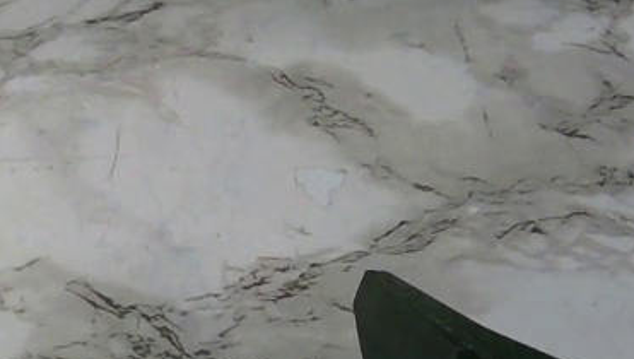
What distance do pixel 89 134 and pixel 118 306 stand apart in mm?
65

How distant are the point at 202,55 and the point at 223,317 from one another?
0.101 m

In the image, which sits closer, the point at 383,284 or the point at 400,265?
the point at 383,284

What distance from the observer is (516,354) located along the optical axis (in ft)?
0.349

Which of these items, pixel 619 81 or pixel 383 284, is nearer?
pixel 383 284

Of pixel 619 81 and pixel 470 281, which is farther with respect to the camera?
pixel 619 81

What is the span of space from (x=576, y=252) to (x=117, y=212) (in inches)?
5.60

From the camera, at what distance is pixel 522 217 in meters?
0.248

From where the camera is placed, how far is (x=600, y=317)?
23.3 centimetres

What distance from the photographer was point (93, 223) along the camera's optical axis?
23.0cm

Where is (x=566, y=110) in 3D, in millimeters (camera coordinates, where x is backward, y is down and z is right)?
(-271, -23, 82)

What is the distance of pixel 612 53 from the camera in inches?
11.25

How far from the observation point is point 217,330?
21.7 centimetres

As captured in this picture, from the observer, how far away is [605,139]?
0.874 ft

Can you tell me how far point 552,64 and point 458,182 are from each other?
62mm

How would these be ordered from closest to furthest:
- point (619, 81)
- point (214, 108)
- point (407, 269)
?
point (407, 269), point (214, 108), point (619, 81)

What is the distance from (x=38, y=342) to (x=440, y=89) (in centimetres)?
15.9

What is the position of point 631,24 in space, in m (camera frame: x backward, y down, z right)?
(-0.294, -0.055, 0.110)

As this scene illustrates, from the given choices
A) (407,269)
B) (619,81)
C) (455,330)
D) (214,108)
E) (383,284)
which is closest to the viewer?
(455,330)

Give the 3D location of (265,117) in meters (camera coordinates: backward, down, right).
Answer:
(-0.258, -0.021, -0.018)

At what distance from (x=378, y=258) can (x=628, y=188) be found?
3.31 inches

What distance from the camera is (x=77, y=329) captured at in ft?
0.695

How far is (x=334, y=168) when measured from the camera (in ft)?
0.820
